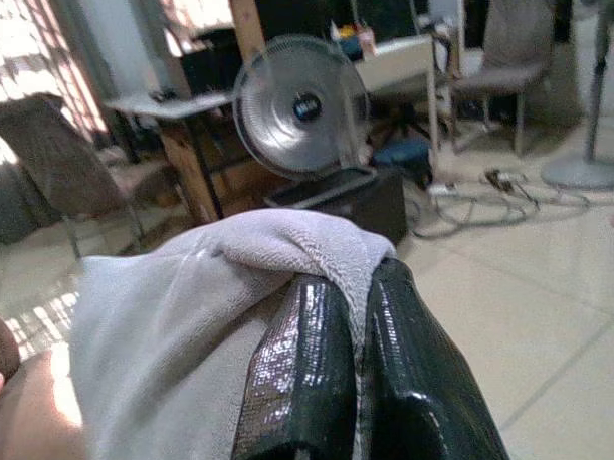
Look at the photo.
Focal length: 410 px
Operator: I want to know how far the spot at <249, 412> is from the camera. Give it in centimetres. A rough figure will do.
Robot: Maybe 6 cm.
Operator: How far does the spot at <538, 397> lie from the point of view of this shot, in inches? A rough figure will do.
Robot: Maybe 35 in.
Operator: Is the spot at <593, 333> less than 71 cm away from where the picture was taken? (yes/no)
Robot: no
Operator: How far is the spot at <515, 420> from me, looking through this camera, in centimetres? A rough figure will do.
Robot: It's 87 cm away.
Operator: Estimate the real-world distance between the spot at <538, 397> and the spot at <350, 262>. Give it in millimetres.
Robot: About 1022 mm, straight-line.
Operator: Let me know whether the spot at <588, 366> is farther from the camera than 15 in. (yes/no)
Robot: yes
